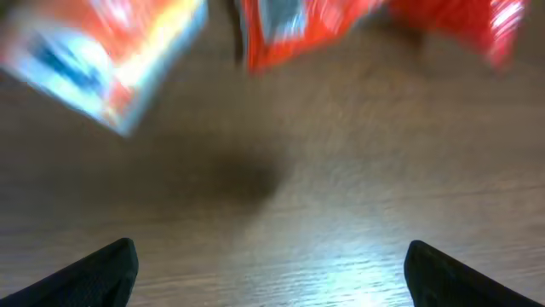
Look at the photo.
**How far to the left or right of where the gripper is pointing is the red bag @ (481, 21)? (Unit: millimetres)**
Right by 91 millimetres.

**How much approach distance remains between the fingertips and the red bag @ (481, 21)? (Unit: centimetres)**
5.9 centimetres.

